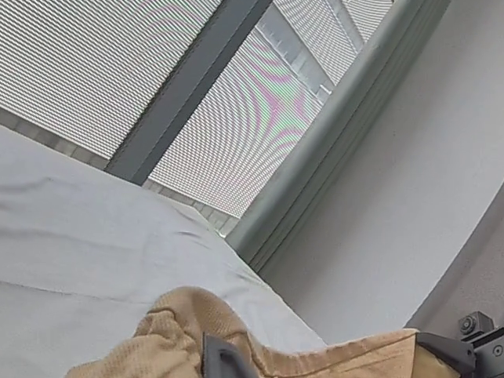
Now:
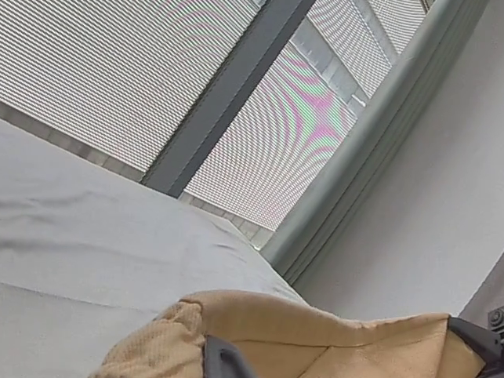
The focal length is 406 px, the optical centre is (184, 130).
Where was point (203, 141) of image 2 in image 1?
[167, 128]
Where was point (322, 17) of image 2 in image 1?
[289, 5]
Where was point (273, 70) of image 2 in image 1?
[239, 56]
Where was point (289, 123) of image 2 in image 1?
[253, 111]
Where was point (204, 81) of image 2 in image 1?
[168, 68]
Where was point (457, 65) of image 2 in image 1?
[423, 55]
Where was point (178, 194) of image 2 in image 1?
[142, 182]
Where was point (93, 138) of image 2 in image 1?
[57, 125]
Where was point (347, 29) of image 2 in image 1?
[316, 18]
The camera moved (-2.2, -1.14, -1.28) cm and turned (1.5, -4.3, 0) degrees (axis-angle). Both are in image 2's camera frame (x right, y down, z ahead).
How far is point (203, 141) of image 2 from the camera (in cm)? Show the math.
Same point in image 1: (167, 128)
Lens distortion: small
Corrected for the turn = (167, 128) rotated by (-1.5, 4.3, 0) degrees = (197, 139)
Disparity in x = 197 − 203 = -6 px, too small to triangulate
Depth ≈ 153.9 cm
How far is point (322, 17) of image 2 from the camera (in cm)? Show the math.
Same point in image 1: (289, 5)
Lens distortion: too large to triangulate
Depth ≈ 166.5 cm
